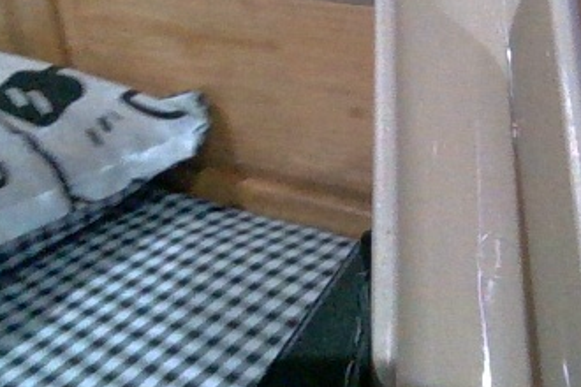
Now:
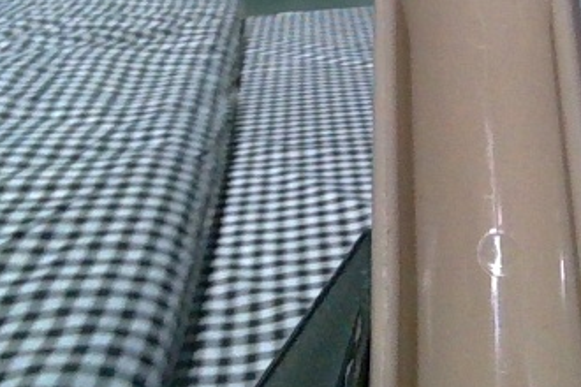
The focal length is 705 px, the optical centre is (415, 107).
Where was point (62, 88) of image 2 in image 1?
hidden
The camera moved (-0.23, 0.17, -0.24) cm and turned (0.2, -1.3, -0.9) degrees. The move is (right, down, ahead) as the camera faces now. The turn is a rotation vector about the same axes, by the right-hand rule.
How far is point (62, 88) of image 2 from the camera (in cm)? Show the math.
In image 1: hidden, so can't triangulate
Depth ≈ 86.4 cm
